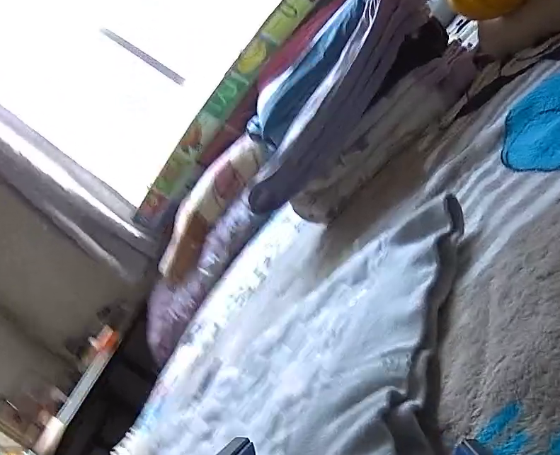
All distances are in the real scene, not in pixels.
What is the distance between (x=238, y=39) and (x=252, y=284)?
1.265m

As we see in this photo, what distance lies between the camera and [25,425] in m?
1.909

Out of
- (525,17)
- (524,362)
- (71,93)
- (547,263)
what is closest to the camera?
(524,362)

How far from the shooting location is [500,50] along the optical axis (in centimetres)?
39.8

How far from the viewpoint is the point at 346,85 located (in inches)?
18.77

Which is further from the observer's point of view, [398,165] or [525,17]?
[398,165]

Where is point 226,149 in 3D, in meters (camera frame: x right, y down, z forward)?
(-0.192, -0.277, 1.855)

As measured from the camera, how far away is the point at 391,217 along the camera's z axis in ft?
1.255

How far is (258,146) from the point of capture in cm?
146.8

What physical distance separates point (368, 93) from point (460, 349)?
342mm

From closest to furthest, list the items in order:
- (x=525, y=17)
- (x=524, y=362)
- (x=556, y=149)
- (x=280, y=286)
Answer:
(x=524, y=362)
(x=556, y=149)
(x=525, y=17)
(x=280, y=286)

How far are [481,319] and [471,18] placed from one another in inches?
11.40

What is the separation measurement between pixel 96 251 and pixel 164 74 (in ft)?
2.307

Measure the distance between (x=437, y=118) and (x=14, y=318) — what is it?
8.031ft

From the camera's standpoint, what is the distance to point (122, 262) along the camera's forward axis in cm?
197.1

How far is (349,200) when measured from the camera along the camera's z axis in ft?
1.795

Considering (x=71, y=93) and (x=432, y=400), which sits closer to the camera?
(x=432, y=400)

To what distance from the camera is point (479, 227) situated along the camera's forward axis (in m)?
0.236

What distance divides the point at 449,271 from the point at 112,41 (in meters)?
1.955

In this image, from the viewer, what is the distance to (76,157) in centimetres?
203.8

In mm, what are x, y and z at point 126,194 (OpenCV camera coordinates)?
(-614, -147, 2058)

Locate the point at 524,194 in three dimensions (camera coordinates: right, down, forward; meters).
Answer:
(0.106, -0.017, 0.216)

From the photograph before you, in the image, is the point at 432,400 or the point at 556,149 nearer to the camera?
the point at 432,400
